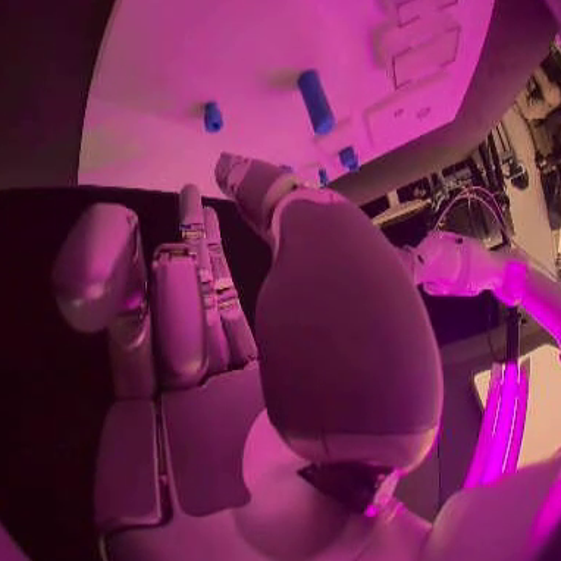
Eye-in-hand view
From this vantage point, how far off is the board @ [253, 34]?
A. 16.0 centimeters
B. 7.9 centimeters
B.
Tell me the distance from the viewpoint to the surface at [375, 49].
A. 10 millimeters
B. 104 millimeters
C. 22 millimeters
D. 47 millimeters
B.
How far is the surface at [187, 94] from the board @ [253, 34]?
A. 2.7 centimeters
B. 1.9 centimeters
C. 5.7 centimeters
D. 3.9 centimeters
C.
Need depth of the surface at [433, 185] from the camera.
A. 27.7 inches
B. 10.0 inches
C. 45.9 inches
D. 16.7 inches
C.
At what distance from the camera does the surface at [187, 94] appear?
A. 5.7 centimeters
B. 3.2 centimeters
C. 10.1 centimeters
C.
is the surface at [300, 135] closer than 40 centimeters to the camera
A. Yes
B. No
A.
